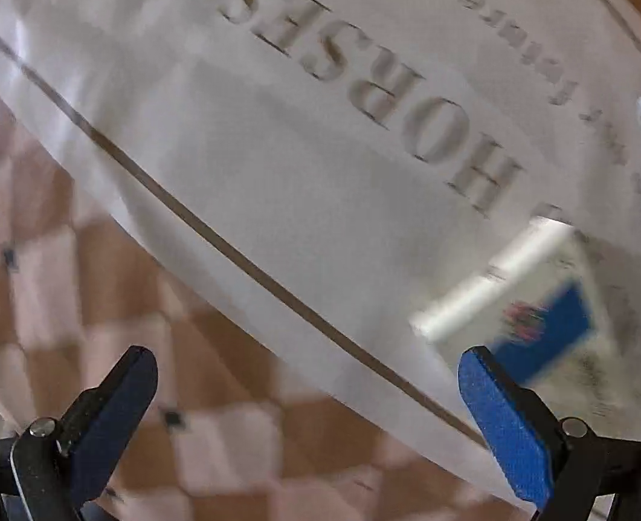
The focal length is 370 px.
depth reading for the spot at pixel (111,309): 12 cm
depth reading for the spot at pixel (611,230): 11 cm
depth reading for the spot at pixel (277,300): 12 cm
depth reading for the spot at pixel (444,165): 11 cm
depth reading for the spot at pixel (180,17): 10 cm
